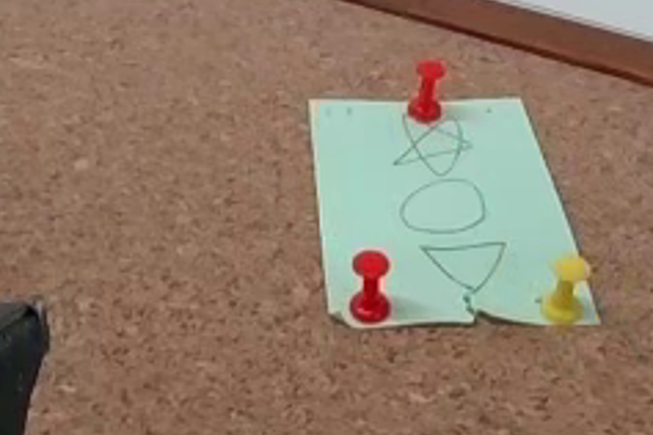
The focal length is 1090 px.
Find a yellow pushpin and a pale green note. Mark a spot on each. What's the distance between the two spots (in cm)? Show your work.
Yellow pushpin: at (560, 306), depth ≈ 19.8 cm
Pale green note: at (458, 196), depth ≈ 22.5 cm
Gap across the image ≈ 2.6 cm
Depth gap = 22.5 - 19.8 = 2.7 cm
Straight-line distance = √(gap across the image² + depth gap²) = √(2.6² + 2.7²) = 3.7 cm
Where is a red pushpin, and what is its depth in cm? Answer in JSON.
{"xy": [370, 306], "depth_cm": 19.7}
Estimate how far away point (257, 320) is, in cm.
19.6
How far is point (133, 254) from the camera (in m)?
0.209
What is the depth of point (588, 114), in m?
0.252
